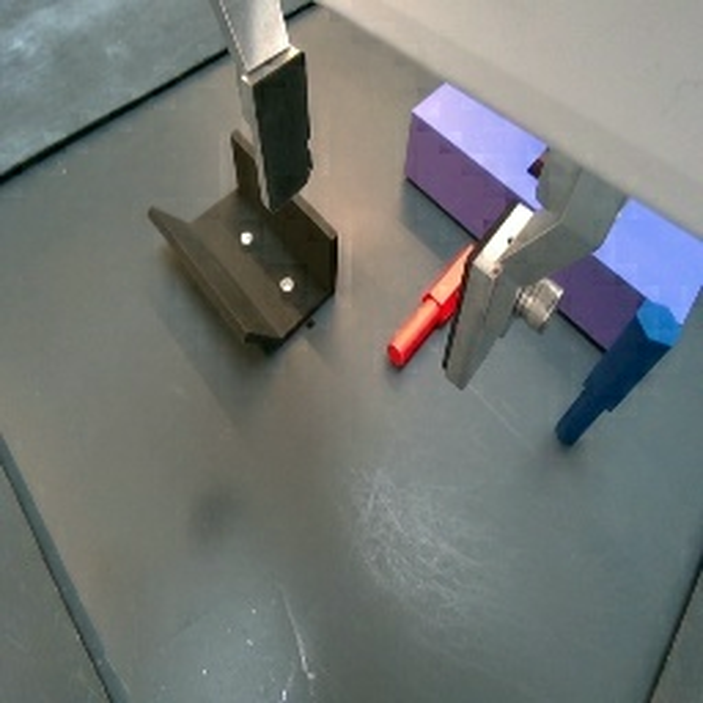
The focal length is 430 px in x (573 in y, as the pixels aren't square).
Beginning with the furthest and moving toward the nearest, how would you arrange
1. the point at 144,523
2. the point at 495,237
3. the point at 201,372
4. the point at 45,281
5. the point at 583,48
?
the point at 45,281 → the point at 201,372 → the point at 144,523 → the point at 495,237 → the point at 583,48

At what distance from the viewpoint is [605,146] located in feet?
0.223

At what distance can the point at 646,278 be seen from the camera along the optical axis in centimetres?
29.2

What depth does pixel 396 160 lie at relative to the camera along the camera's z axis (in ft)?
1.354

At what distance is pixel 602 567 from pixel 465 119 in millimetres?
269

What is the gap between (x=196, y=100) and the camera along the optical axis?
0.440m

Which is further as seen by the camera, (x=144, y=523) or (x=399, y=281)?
(x=399, y=281)

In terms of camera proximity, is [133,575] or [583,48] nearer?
[583,48]

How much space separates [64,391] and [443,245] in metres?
0.305

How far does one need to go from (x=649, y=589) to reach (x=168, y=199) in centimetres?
42.1

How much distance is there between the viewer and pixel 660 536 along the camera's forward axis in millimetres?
274

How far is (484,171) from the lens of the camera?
33.4 centimetres

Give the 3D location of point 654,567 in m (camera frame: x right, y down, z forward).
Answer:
(0.195, 0.102, 0.266)

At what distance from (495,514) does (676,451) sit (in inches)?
5.55

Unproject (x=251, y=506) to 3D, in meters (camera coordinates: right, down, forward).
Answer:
(-0.059, 0.074, 0.272)

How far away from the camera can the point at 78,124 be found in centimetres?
40.5

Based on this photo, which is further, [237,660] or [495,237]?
[237,660]

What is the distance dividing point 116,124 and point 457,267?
0.345 metres

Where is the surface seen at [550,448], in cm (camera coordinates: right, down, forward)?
(14.4, 5.1, 29.6)

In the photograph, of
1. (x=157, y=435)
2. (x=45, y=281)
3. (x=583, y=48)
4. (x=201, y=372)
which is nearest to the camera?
(x=583, y=48)

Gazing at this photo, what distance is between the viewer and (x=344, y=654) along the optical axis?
24.0cm

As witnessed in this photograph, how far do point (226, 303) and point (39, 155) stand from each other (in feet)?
0.834

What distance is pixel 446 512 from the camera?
0.276 metres
